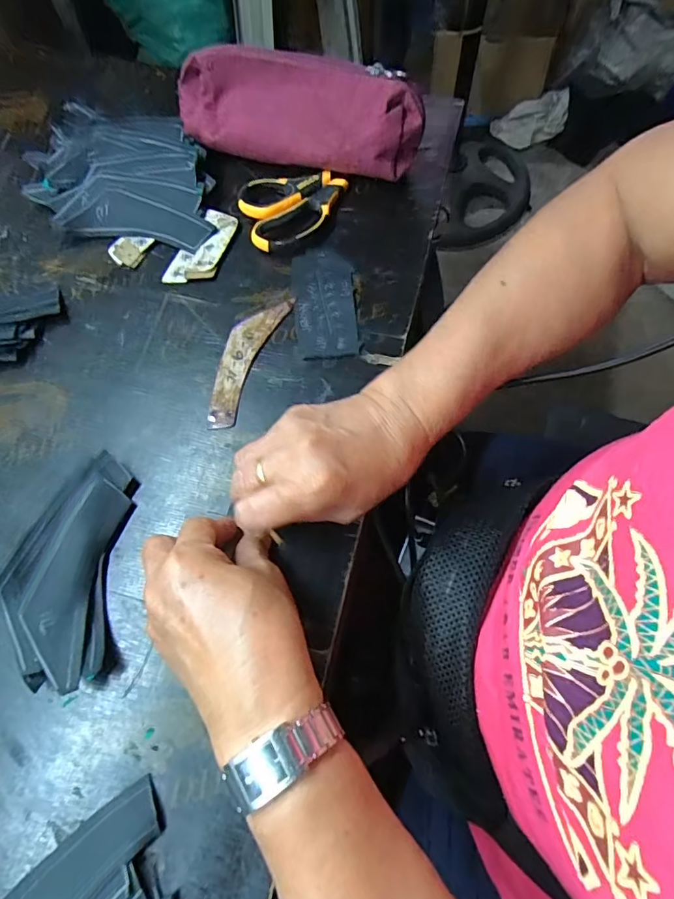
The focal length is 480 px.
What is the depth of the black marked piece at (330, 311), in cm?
40.9
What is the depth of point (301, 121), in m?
0.420
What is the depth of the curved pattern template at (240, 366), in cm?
38.9
